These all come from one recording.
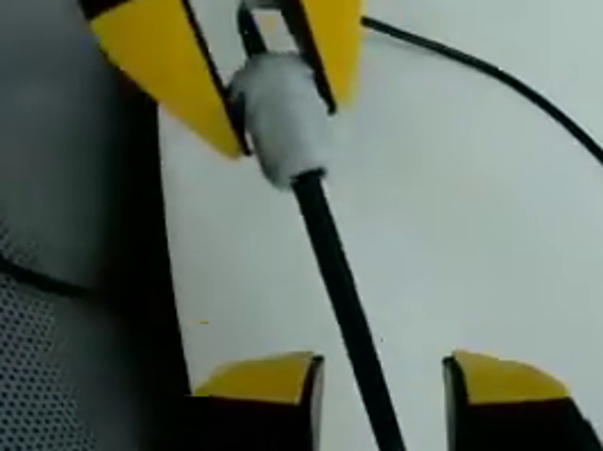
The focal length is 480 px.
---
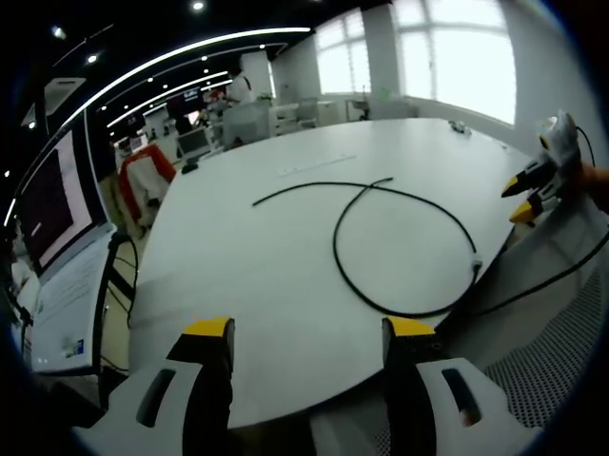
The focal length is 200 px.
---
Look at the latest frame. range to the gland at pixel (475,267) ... 25.6 cm.
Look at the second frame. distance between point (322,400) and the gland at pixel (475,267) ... 31.6 cm.
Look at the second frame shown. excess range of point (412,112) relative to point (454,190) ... 161.3 cm.
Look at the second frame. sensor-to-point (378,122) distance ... 122.0 cm.
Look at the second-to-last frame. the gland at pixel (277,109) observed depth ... 10.4 cm.
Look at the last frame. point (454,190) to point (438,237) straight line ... 23.9 cm.
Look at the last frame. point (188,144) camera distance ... 208.9 cm.
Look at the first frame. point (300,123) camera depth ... 10.3 cm.
